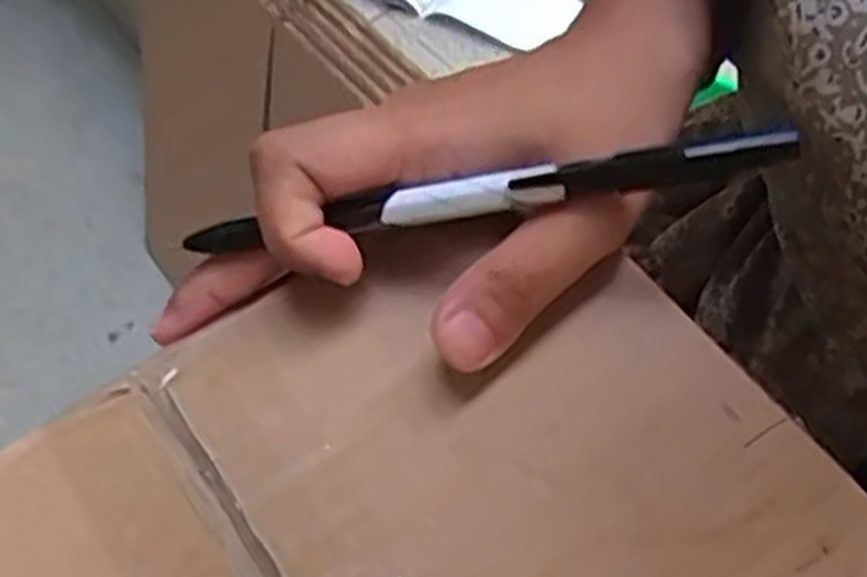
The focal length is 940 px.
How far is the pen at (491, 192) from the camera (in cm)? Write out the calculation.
Opposite edges: (184, 239), (797, 146)
Actual span parallel to the image plane ≈ 14.8 cm
Span in pixels = √((797 - 184)² + (239 - 146)²) = 620 px
Distance = focal length × actual span / span in pixels = 940 × 14.8 / 620 = 22.4 cm
